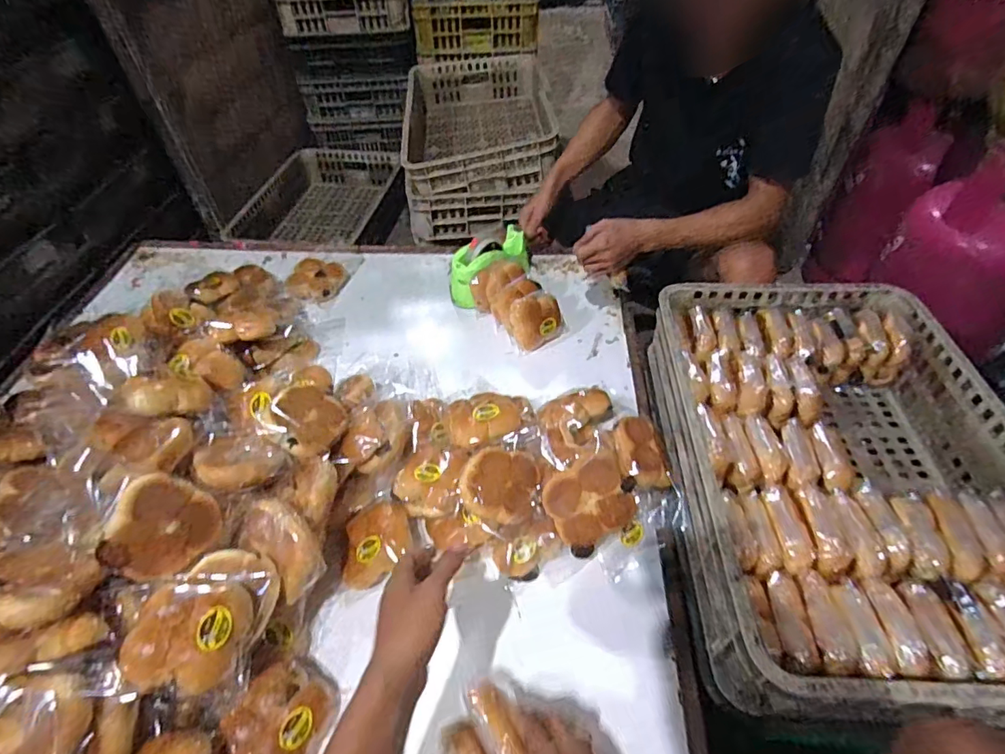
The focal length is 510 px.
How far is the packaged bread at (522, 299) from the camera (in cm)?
104.6
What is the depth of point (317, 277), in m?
1.12
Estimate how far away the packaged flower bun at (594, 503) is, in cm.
71.5
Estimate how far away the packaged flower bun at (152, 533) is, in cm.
60.0
